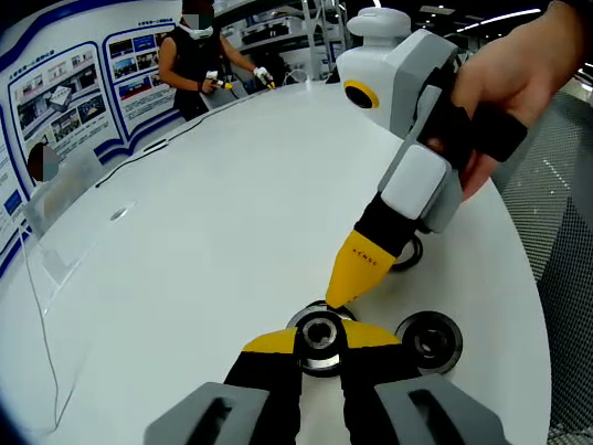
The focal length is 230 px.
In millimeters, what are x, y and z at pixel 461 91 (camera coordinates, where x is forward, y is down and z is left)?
(87, -71, -87)

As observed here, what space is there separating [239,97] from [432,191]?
5.621 ft

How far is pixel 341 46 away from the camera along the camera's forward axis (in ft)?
9.350

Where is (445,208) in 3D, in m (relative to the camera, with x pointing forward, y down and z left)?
(0.102, -0.007, -0.076)

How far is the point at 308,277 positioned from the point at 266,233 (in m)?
0.073

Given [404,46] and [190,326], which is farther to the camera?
[190,326]

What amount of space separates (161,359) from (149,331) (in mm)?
34

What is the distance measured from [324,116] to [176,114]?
2.337 meters

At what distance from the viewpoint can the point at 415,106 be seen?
0.115 m

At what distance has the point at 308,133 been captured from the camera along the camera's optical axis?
455mm

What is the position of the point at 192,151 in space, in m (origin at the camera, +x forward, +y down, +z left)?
(0.546, -0.181, 0.273)

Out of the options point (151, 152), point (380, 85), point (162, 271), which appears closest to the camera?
point (380, 85)

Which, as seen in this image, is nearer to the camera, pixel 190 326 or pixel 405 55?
pixel 405 55

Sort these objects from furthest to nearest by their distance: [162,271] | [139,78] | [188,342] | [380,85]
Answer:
[139,78], [162,271], [188,342], [380,85]

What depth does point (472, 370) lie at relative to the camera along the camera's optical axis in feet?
0.295

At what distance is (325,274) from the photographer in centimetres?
18.0

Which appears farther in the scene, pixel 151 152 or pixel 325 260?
pixel 151 152

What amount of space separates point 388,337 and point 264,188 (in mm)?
251

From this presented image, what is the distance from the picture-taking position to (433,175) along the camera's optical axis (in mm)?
89

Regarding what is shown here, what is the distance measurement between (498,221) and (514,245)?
0.119 feet

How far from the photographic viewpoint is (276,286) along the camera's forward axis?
7.07 inches

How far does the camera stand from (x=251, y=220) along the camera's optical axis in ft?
0.837

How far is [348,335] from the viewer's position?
95 mm
